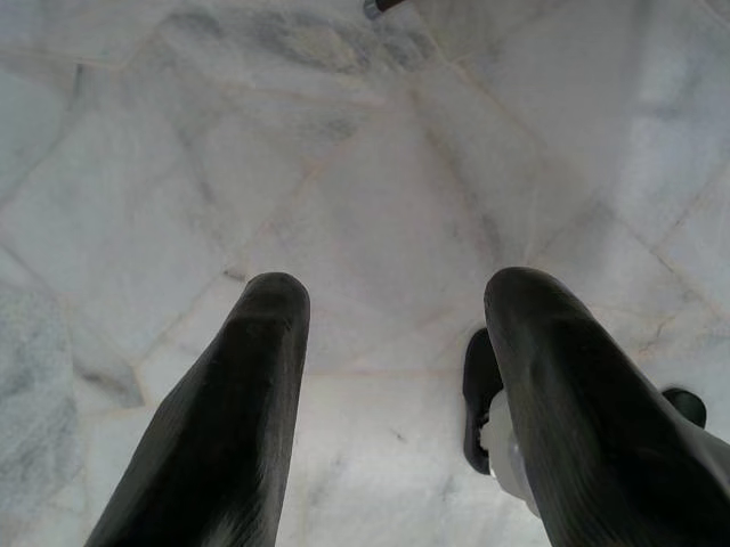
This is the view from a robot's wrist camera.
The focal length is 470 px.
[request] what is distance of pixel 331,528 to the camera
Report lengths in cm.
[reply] 65.5cm
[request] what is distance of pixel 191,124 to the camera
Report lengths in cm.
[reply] 67.8cm
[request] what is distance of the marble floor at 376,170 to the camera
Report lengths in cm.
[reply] 65.7cm
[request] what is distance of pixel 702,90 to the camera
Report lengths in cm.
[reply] 63.8cm
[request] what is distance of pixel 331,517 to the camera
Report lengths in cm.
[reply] 65.5cm
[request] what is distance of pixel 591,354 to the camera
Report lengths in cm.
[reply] 6.8cm
